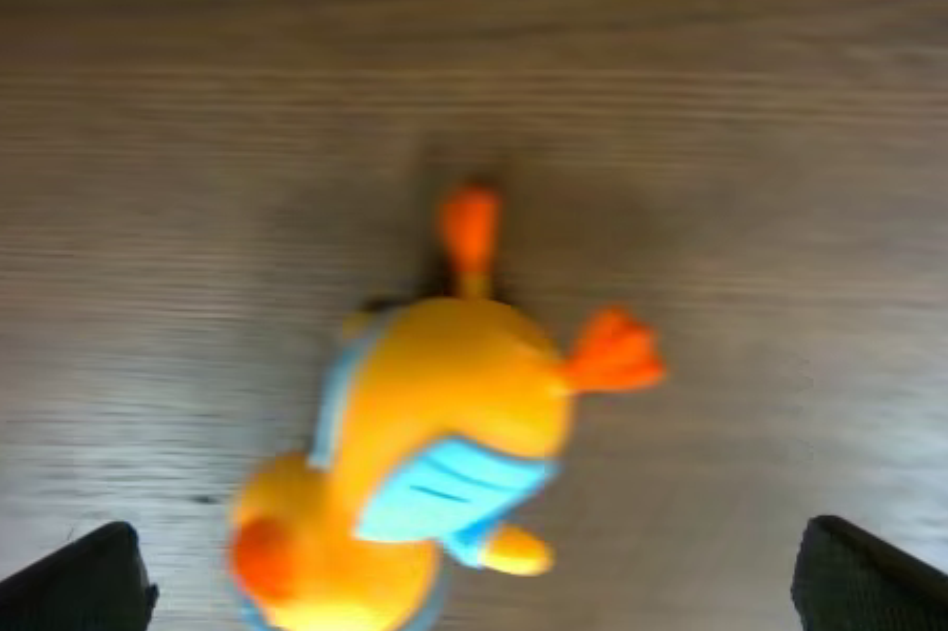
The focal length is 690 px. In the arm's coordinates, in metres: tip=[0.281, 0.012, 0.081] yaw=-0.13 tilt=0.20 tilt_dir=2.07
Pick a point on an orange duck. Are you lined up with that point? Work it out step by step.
Orange duck: pixel (404, 470)
Where the gripper would land: (501, 409)
Error right in the picture ≈ -0.020 m
Error up in the picture ≈ -0.013 m
Picture right, in the arm's axes = (cos(yaw), sin(yaw)) = (cos(-0.13), sin(-0.13)) = (0.992, -0.130)
Picture up, in the arm's axes = (-sin(yaw), cos(yaw)) = (0.130, 0.992)
Move = error right · picture right + error up · picture up = -0.020 · (0.992, -0.130) + (-0.013) · (0.130, 0.992) = (-0.022, -0.010) m
New position = tip + move = (0.281, 0.012) + (-0.022, -0.010) = (0.259, 0.002) m
Length of the move = √((-0.022)² + (-0.010)²) = 0.024 m
Lined up (within 0.02 m)? 0.024 ≥ 0.02, so no
